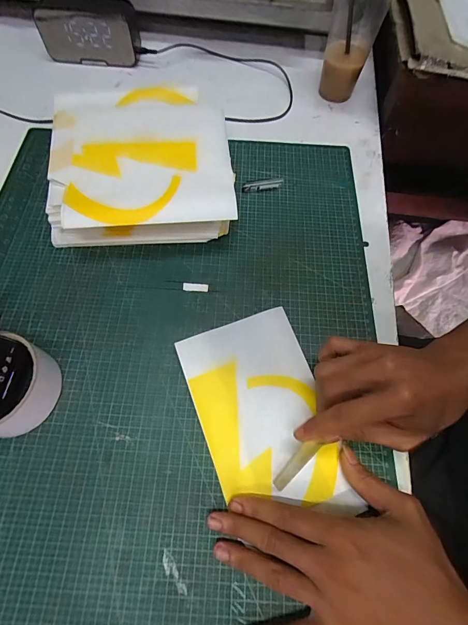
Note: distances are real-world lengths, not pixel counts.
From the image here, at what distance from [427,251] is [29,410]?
1.303m

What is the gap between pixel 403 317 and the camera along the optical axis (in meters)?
1.096

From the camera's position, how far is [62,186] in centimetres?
35.9

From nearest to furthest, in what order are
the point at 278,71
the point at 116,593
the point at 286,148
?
the point at 116,593 → the point at 286,148 → the point at 278,71

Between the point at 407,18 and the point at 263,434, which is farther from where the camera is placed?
the point at 407,18

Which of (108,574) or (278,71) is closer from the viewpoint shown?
(108,574)

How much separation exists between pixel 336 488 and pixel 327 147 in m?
0.427

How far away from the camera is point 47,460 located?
291mm

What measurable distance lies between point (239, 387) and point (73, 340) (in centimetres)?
17.6

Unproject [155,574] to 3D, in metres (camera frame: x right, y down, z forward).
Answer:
(-0.061, 0.204, 0.257)

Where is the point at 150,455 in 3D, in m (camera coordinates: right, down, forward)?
(-0.074, 0.127, 0.293)

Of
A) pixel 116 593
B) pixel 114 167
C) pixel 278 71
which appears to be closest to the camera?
pixel 116 593

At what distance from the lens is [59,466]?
0.949 ft

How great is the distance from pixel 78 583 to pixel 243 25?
0.762 meters

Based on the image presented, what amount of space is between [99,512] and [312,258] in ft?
1.068

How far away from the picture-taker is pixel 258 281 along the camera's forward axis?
1.213 ft

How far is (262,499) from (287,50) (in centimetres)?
68.9

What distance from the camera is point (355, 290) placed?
0.367 metres

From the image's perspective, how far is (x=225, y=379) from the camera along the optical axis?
1.014 feet

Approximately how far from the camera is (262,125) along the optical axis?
478 millimetres

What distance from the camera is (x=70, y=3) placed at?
49.3 cm

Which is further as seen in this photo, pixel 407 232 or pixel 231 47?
pixel 407 232

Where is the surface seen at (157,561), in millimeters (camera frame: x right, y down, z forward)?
(-61, 196, 260)
